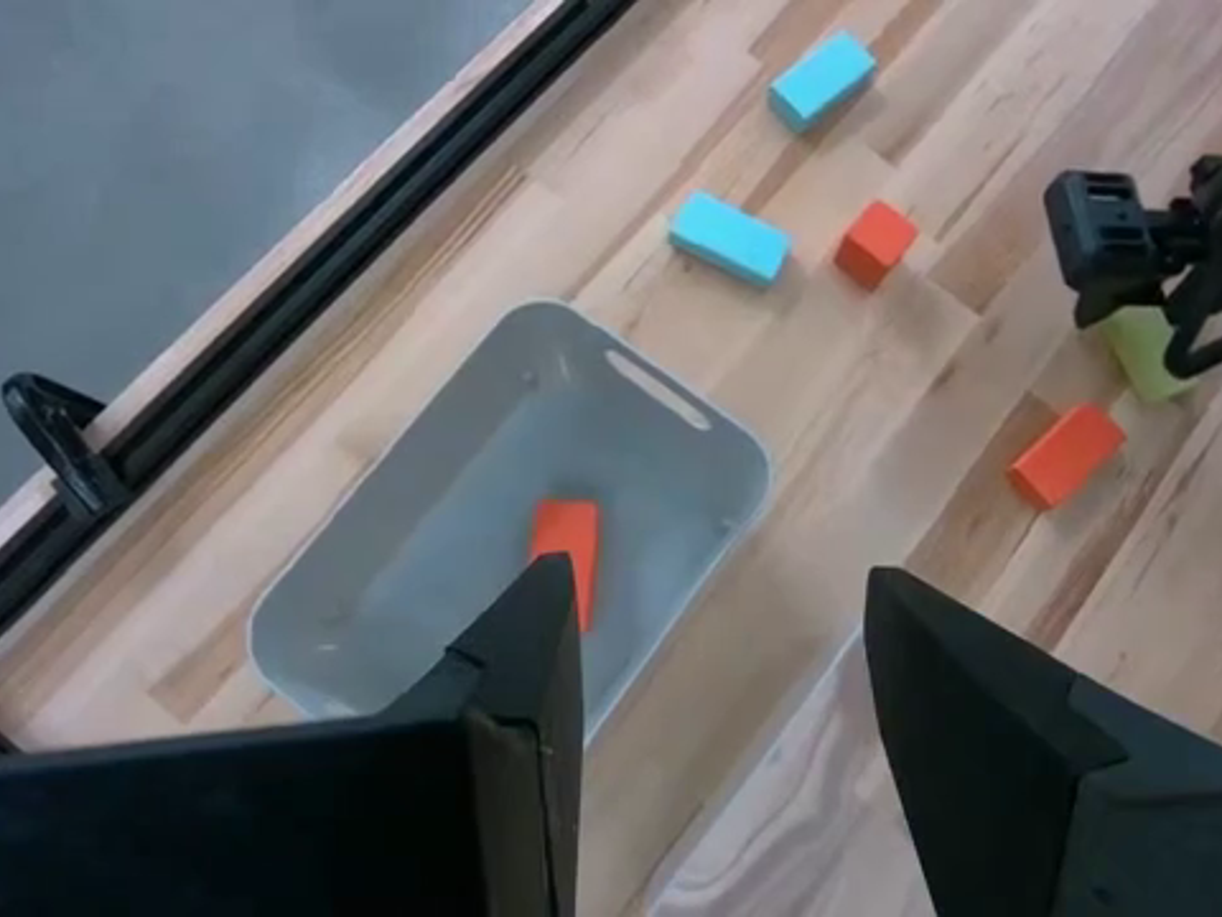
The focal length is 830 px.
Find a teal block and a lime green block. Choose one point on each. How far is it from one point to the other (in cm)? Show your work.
Teal block: pixel (833, 72), depth: about 47.0 cm
Lime green block: pixel (1139, 332), depth: about 45.0 cm
Difference in the image plane: about 22.4 cm
Depth difference = 47.0 - 45.0 = 2.0 cm
Total distance = sqrt(difference in the image plane^2 + depth difference^2) = sqrt(22.4^2 + 2.0^2) = 22.5 cm
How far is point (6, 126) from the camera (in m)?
1.350
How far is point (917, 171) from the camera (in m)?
0.480
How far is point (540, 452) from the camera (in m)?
0.423
